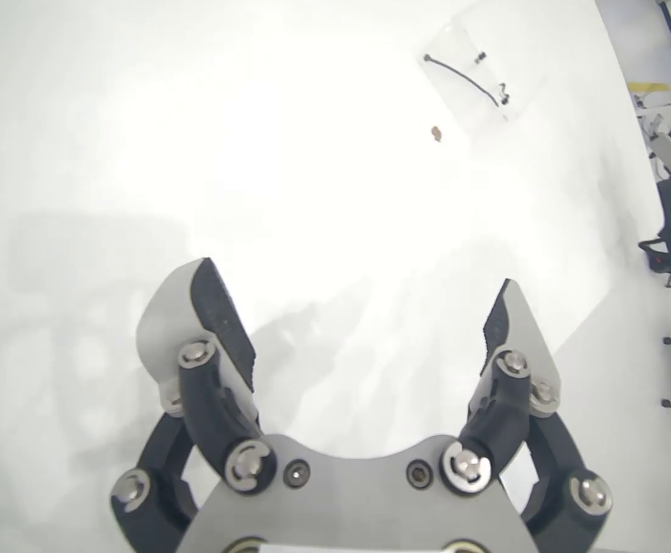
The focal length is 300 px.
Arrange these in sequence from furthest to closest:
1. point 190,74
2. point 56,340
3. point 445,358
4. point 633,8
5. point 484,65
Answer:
point 633,8, point 484,65, point 445,358, point 190,74, point 56,340

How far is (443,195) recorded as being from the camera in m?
0.23

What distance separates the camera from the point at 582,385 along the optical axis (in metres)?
1.23

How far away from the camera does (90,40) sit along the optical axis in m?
0.14

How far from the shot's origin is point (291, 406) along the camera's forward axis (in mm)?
171

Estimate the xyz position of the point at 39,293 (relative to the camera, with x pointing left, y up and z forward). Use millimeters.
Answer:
(128, -8, 130)

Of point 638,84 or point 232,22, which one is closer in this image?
point 232,22

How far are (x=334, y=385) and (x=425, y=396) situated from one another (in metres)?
0.07

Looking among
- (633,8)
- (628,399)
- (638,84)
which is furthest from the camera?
(633,8)

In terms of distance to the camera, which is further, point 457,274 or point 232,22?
point 457,274

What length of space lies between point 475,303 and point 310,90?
0.21 metres

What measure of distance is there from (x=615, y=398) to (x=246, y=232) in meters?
1.98

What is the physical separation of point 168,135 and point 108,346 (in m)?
0.11

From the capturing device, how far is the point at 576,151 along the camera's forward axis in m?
0.34

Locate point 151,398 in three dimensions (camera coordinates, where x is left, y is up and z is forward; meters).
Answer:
(0.087, -0.058, 0.143)

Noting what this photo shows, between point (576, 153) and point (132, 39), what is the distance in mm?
465

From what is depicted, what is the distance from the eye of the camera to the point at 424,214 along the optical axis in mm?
225

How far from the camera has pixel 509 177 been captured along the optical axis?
276mm

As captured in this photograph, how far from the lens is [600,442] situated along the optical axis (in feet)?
4.03

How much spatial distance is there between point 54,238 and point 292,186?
117 millimetres

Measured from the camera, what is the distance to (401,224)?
0.704 feet

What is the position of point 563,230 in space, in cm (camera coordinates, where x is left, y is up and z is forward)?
(-26.3, 5.2, 31.2)

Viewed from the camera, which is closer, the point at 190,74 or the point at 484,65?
the point at 190,74
